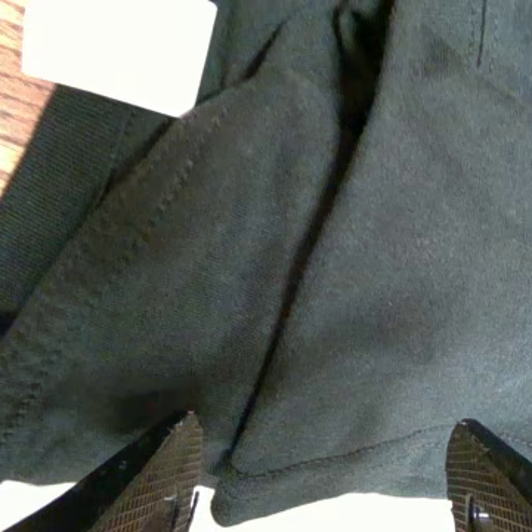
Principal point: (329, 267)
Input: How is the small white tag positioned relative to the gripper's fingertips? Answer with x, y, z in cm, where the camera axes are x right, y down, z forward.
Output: -4.5, -8.2, 1.0
